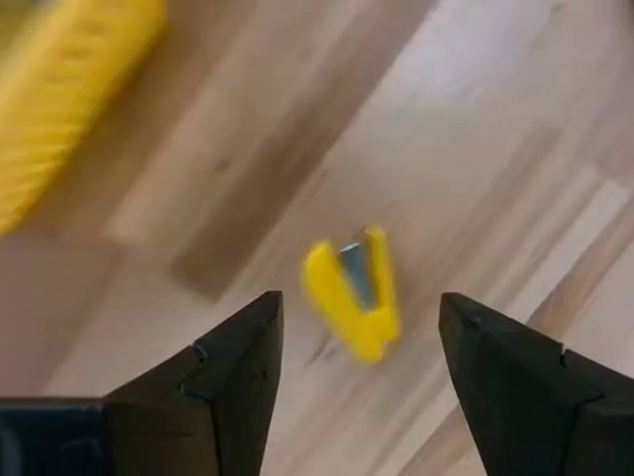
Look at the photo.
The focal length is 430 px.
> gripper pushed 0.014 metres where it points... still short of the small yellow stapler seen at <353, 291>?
Yes
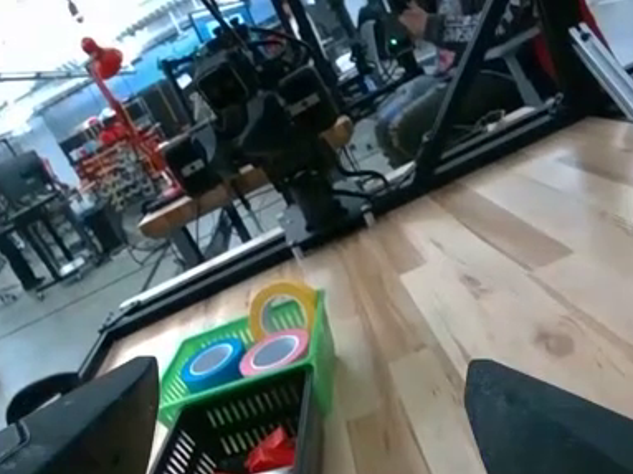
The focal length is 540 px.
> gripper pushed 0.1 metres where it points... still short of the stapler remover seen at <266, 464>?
Yes
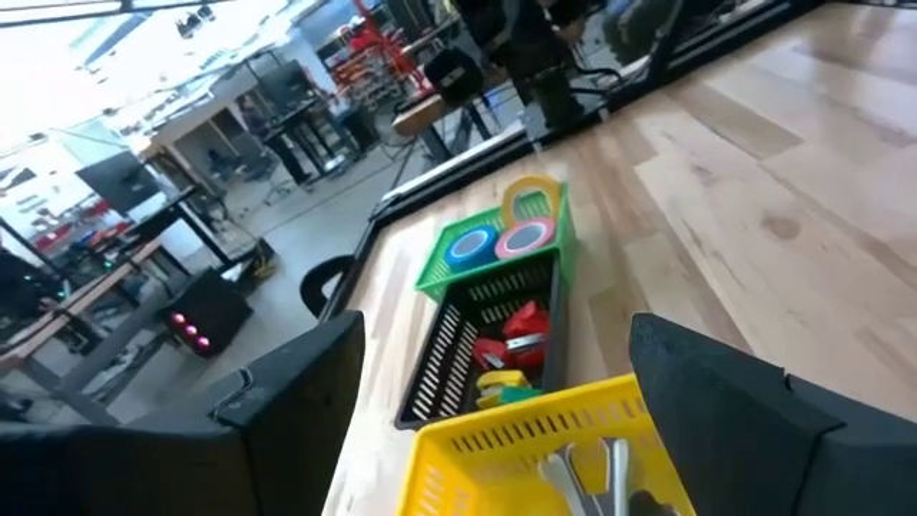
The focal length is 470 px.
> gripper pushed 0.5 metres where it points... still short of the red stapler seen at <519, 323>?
No
